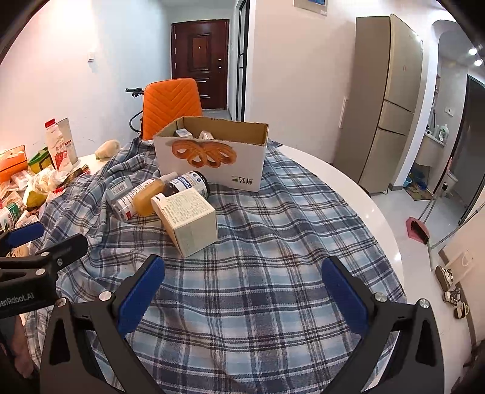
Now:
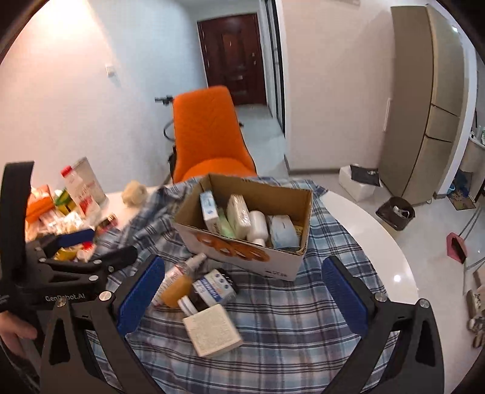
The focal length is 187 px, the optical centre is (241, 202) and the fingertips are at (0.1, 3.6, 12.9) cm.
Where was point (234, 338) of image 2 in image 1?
[210, 208]
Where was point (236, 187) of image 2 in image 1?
[205, 126]
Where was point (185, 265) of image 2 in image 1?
[159, 178]
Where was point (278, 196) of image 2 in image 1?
[240, 132]
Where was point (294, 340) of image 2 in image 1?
[269, 232]
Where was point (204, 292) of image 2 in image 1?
[178, 183]
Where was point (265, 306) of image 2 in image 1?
[235, 205]
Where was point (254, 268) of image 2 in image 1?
[222, 180]
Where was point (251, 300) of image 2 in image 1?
[221, 203]
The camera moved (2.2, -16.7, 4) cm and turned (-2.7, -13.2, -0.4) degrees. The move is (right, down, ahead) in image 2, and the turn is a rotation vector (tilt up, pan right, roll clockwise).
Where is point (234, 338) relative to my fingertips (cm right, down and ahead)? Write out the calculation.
In image 1: (210, 208)
Lens distortion: too large to triangulate
Estimated depth: about 18.1 cm
Right of the camera: about -0.9 cm
Down from the camera: about 16.4 cm
From the fingertips = (right, down, depth) - fingertips = (-0.9, 16.4, 18.1) - (0.1, 3.6, 12.9) = (-1.0, 12.8, 5.2) cm
If I closed now, would that point be between the fingertips? no
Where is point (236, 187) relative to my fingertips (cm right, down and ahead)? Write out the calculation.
In image 1: (205, 126)
Lens distortion: too large to triangulate
Estimated depth: about 36.3 cm
Right of the camera = (x - centre x) * depth / focal length = (236 - 241) * 36.3 / 187 = -1.0 cm
Down from the camera = (y - centre y) * depth / focal length = (187 - 202) * 36.3 / 187 = -2.9 cm
From the fingertips = (right, down, depth) - fingertips = (-1.0, -2.9, 36.3) - (0.1, 3.6, 12.9) = (-1.1, -6.5, 23.4) cm
If I closed now, would that point be between the fingertips? no
